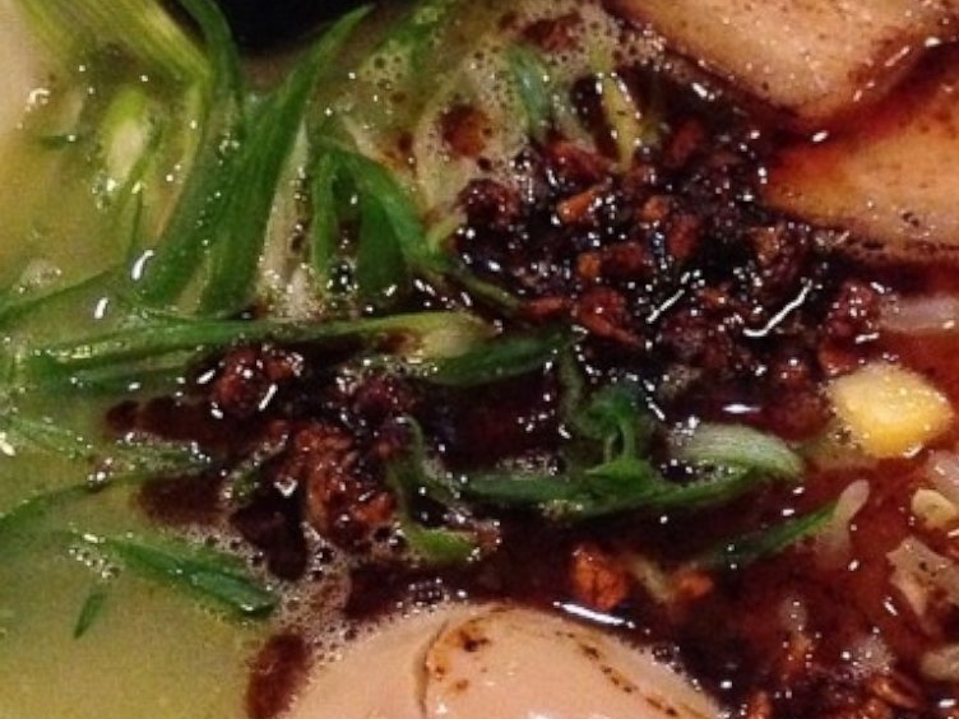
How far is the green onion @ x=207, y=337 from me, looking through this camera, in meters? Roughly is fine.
0.29 m

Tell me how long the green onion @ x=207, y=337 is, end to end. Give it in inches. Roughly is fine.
2 in

